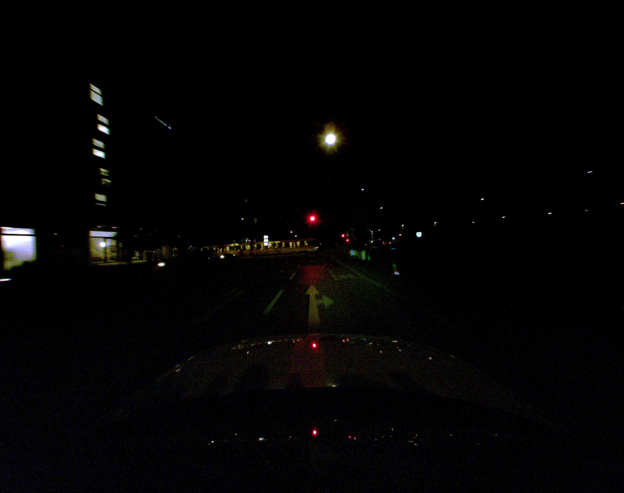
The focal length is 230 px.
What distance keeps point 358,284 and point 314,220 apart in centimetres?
2852

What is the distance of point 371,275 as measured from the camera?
34.8 ft

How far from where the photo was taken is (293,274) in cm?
1304

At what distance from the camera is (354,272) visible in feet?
42.5

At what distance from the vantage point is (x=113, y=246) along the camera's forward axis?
85.2 ft

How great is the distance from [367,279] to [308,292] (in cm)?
351

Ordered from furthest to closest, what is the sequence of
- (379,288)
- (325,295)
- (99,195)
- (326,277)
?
(99,195) → (326,277) → (379,288) → (325,295)

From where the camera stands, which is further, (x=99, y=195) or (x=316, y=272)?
(x=99, y=195)

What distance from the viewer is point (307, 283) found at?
31.5 feet

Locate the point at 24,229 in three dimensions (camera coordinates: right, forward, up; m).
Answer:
(-25.30, 20.25, 1.31)

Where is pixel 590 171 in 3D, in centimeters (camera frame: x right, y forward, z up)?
(4446, 3787, 1173)

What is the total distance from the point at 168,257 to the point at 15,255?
11.6 meters

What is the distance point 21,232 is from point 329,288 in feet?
94.7

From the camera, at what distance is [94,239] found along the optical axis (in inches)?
946

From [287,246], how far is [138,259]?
3058 centimetres

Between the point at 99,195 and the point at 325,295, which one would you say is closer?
the point at 325,295

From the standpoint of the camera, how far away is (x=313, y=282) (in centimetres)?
1003

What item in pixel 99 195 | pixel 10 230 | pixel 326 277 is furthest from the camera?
pixel 99 195

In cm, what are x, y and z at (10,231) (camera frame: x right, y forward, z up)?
(-2674, 2043, 115)

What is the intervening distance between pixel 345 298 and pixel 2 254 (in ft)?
86.8

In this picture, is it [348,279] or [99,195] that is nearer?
[348,279]

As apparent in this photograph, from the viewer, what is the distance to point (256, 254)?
56.3 metres

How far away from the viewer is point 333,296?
23.2 feet
